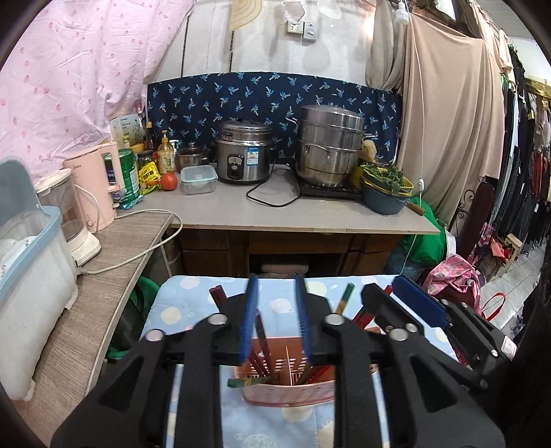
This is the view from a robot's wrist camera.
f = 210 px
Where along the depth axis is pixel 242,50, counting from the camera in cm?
87.7 centimetres
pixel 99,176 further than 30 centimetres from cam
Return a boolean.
true
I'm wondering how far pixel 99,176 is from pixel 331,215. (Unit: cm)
78.4 centimetres
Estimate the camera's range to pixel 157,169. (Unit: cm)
89.4 centimetres
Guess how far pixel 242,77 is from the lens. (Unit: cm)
87.7 centimetres
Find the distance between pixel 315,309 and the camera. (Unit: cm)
9.2 centimetres
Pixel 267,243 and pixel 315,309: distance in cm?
71.2 centimetres
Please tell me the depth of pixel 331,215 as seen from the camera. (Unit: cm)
75.0 centimetres
